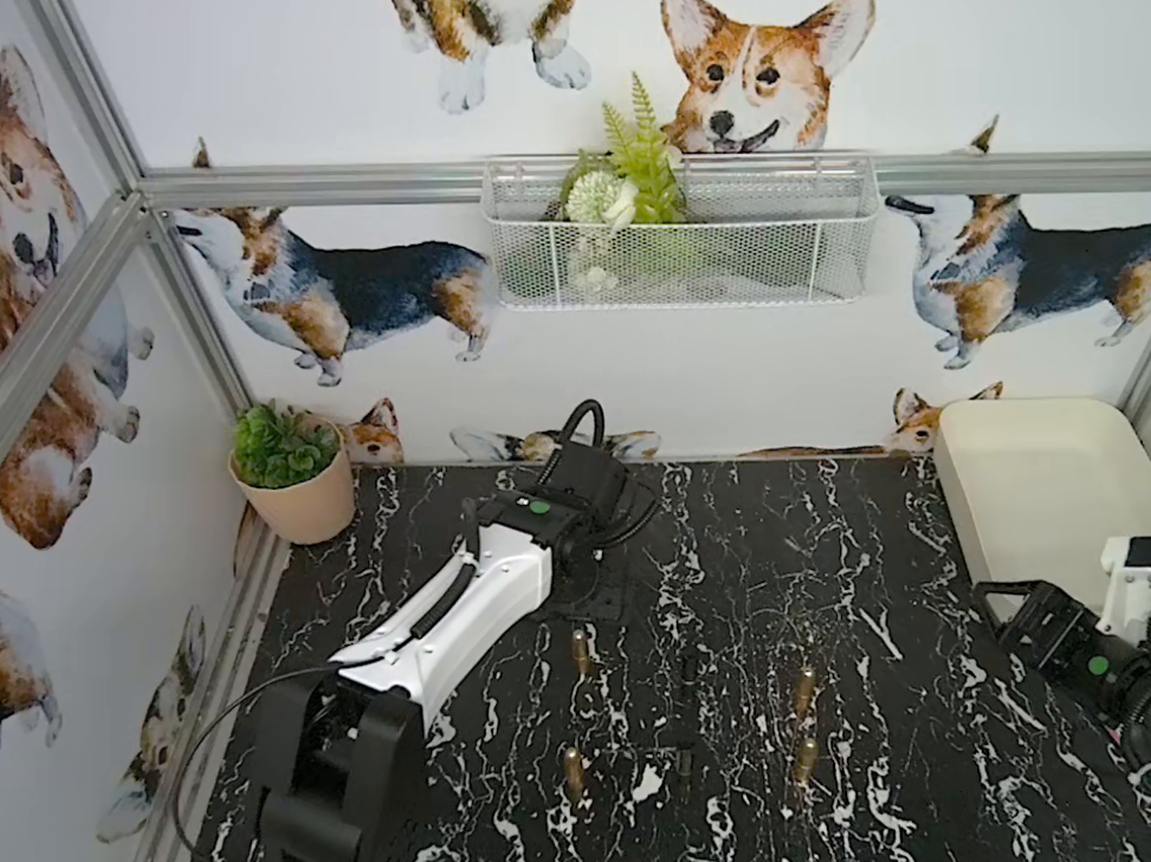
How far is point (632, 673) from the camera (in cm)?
102.4
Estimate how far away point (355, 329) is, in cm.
110.2
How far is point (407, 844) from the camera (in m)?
0.53
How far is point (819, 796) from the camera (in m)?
0.93
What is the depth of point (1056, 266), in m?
1.06
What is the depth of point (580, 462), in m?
0.76
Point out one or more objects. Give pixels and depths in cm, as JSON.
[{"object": "potted green plant", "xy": [291, 462], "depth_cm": 105.0}, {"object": "artificial fern with flower", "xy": [635, 181], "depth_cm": 83.1}]
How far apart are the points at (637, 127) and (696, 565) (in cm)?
52.3
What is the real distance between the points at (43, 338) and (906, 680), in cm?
91.8
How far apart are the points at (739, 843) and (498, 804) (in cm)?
25.4
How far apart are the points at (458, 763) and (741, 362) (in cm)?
60.0
